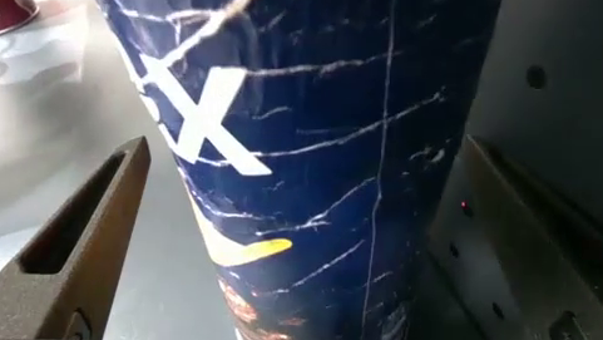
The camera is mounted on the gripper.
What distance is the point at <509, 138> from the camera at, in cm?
11.4 centimeters
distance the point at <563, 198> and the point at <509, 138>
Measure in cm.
2.3 centimeters
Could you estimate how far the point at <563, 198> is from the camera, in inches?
3.8 inches
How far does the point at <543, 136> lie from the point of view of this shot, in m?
0.105 meters
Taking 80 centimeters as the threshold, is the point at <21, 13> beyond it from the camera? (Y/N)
N
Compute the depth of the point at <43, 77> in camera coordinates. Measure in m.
0.324 meters
